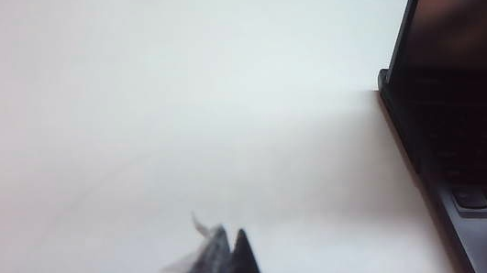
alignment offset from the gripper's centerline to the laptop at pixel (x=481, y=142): 168 mm to the right / 116 mm down
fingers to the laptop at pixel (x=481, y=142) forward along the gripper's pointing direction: 189 mm
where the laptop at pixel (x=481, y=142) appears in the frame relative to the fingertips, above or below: above
